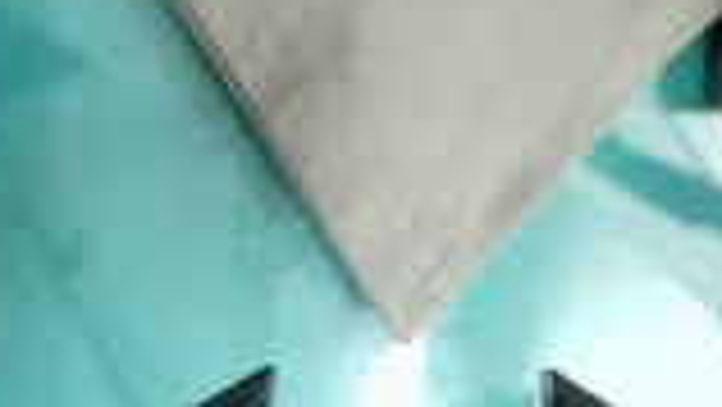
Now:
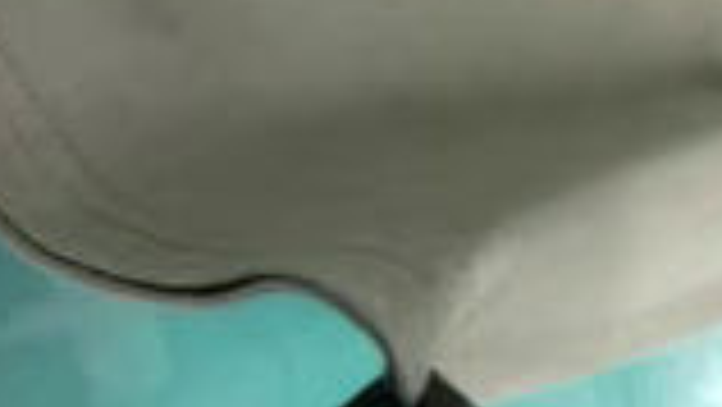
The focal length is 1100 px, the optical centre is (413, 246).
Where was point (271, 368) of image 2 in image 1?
[117, 336]
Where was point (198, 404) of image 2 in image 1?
[20, 373]
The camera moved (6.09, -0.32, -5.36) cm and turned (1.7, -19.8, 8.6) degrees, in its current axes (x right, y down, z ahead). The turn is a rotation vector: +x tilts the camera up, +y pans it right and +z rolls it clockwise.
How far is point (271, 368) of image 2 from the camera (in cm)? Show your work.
Match in image 1: (117, 336)
Lens distortion: small
With the camera's turn undone = (117, 336) rotated by (-1.7, 19.8, -8.6) degrees = (521, 380)
Shift in x = 521 - 271 = 250 px
Pixels from centre = 521 - 413 = 108 px
Depth = (focal length · move right - pixels from centre · move ahead) / shift = (1100 · 6.09 - 108 · (-5.36)) / 250 = (6699 - (-578.88)) / 250 = 7277.88 / 250 = 29.1 cm
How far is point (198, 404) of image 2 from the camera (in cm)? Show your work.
Match in image 1: (20, 373)
Lens distortion: small
With the camera's turn undone = (20, 373) rotated by (-1.7, 19.8, -8.6) degrees = (438, 425)
Shift in x = 438 - 198 = 240 px
Pixels from centre = 438 - 413 = 25 px
Depth = (focal length · move right - pixels from centre · move ahead) / shift = (1100 · 6.09 - 25 · (-5.36)) / 240 = (6699 - (-134)) / 240 = 6833 / 240 = 28.5 cm
